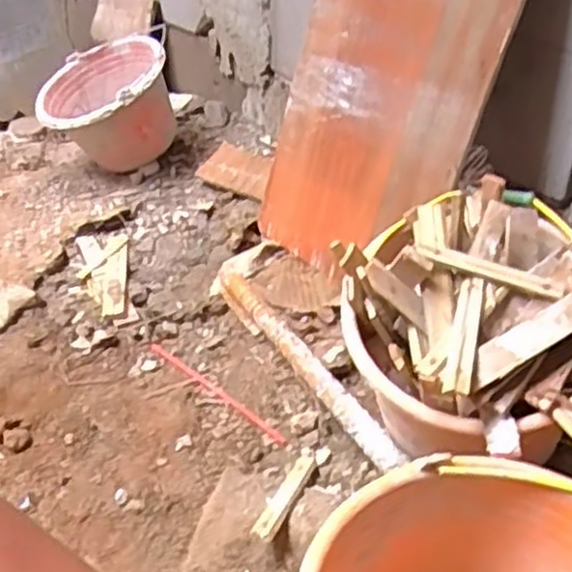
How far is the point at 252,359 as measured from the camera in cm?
106.7

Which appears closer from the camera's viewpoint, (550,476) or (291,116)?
(550,476)

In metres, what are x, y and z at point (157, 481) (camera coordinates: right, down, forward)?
(-0.154, 0.232, 0.889)

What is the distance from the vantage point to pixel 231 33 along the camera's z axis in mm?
1407

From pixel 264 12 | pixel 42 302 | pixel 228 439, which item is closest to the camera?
pixel 228 439

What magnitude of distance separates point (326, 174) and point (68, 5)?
3.802 ft

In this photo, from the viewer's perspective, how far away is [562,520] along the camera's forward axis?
2.173 ft

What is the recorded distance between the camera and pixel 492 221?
0.766m

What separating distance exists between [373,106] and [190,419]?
0.496 metres

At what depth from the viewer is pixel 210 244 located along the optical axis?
4.059ft

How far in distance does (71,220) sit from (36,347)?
275 millimetres

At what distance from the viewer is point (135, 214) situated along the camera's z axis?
1.287 meters

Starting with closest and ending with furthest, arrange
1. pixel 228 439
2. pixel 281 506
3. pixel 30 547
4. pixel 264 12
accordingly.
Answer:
1. pixel 30 547
2. pixel 281 506
3. pixel 228 439
4. pixel 264 12

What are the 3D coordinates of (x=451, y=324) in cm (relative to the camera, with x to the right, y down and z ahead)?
(16.7, 3.8, 74.8)

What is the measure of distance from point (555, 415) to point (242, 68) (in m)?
0.987

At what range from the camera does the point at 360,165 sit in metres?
1.059

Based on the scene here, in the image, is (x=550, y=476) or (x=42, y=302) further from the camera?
(x=42, y=302)

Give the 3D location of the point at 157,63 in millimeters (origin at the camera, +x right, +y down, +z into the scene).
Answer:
(-227, -395, 1260)

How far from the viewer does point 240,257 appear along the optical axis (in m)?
1.198

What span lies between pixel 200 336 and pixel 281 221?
0.237m

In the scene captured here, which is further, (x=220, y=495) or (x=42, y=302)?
(x=42, y=302)

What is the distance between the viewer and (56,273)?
3.799 feet

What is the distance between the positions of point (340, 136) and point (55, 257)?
1.642 feet
